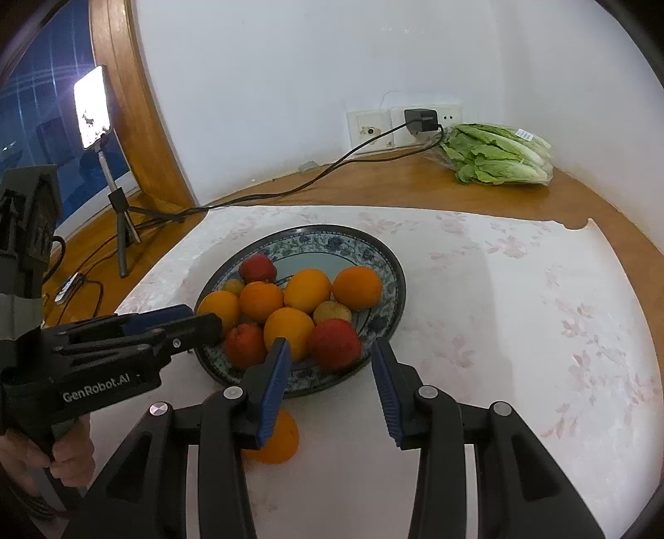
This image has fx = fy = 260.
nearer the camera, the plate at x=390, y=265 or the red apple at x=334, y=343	The red apple
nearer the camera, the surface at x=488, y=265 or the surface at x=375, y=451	The surface at x=375, y=451
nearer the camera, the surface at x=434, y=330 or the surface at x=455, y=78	The surface at x=434, y=330
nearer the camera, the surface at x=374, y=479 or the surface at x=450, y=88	The surface at x=374, y=479
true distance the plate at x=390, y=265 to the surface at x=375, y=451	0.135 metres
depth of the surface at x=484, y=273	0.191 metres
